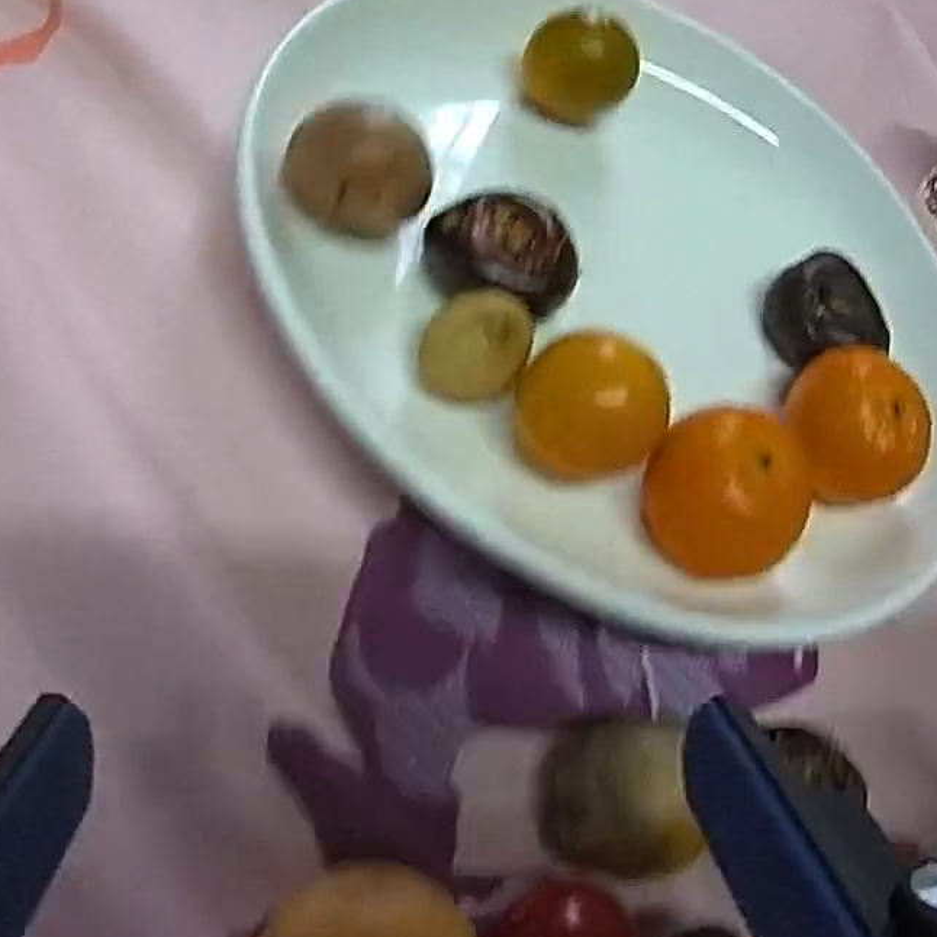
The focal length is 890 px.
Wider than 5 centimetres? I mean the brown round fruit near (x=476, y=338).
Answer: No.
